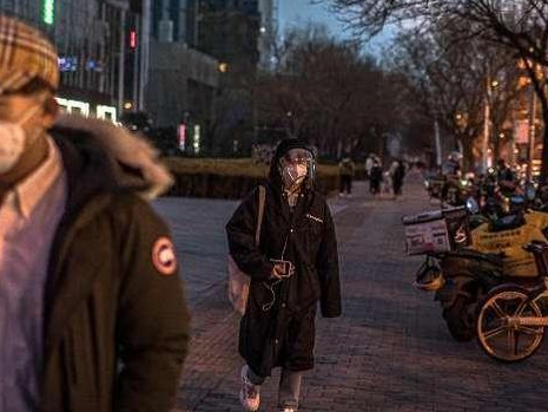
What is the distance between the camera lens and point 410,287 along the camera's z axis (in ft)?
47.4

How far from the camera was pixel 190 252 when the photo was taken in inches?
678

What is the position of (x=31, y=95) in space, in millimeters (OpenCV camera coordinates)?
(-583, -267, 2438)

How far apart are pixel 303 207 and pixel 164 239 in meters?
3.86

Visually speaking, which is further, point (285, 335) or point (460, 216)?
point (460, 216)

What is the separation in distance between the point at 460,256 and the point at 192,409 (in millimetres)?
4018

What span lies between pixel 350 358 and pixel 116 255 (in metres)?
6.90

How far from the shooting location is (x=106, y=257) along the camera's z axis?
240cm

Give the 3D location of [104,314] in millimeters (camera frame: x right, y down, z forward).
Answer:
(-403, 257, 2420)

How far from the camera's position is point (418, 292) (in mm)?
13879

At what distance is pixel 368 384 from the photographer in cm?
809

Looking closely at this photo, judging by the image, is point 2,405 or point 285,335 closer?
point 2,405

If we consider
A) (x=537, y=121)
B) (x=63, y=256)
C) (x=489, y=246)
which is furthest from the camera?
(x=537, y=121)

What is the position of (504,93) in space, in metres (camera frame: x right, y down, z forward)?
(12.48, -6.05, 54.17)

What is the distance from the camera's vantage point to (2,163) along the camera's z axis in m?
2.35

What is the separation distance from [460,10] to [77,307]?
73.8ft

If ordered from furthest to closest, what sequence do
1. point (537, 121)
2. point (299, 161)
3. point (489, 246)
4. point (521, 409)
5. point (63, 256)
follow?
point (537, 121), point (489, 246), point (521, 409), point (299, 161), point (63, 256)

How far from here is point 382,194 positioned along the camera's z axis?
4733cm

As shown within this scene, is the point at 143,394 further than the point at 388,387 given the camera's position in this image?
No

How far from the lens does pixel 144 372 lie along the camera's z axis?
2.44 m

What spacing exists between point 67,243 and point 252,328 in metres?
4.01

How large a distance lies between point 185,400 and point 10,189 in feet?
16.6

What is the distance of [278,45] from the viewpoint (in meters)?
65.1
